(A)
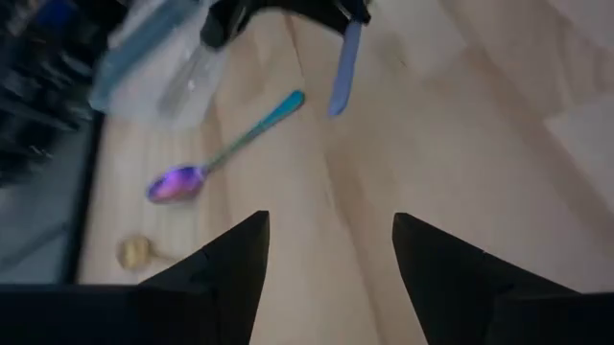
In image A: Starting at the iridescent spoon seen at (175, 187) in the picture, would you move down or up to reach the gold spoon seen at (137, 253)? down
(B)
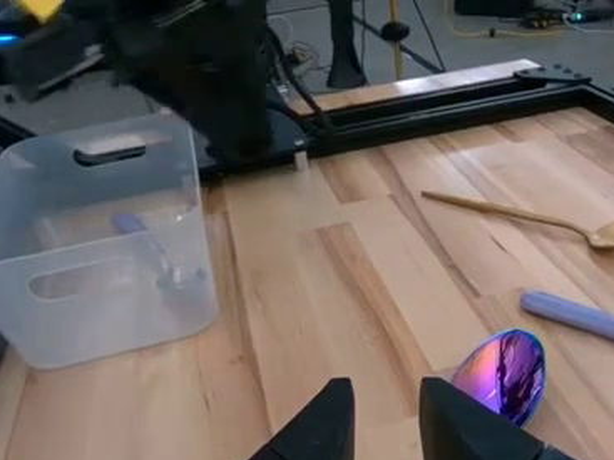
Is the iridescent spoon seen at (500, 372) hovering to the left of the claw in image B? No.
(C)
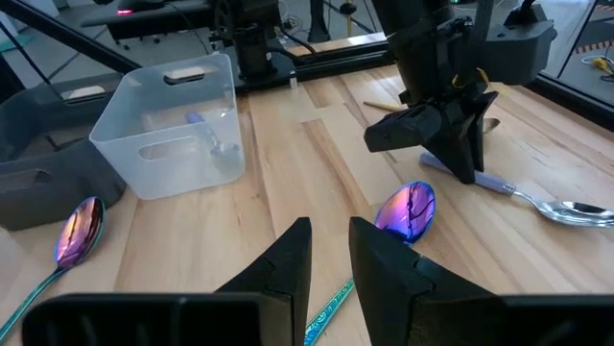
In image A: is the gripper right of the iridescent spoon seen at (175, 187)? Yes.
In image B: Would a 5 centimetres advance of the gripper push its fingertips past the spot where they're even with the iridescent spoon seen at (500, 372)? No.
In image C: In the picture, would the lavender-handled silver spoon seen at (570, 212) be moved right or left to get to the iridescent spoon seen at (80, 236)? left
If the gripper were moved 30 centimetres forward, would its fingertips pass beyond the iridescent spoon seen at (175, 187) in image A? Yes.
